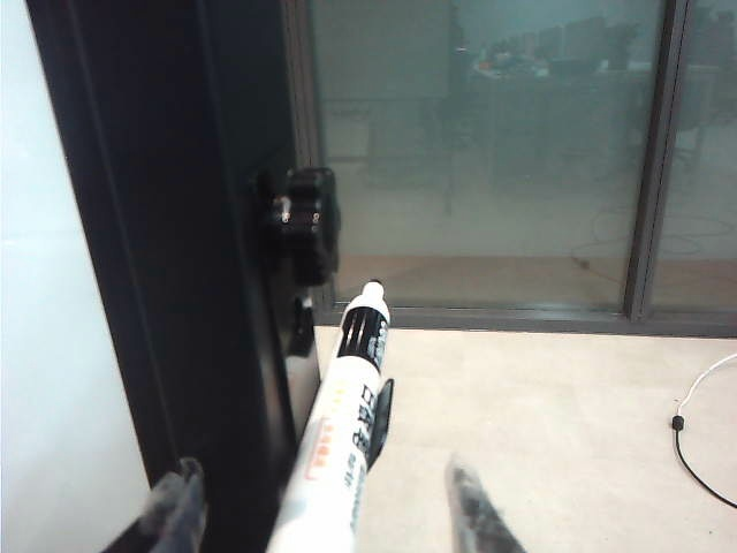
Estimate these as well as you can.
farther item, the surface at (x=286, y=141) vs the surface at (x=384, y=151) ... the surface at (x=384, y=151)
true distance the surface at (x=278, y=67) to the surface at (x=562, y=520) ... 123.4 cm
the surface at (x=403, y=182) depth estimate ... 169.7 cm
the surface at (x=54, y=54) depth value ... 7.5 cm
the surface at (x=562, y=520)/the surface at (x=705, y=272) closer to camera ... the surface at (x=562, y=520)
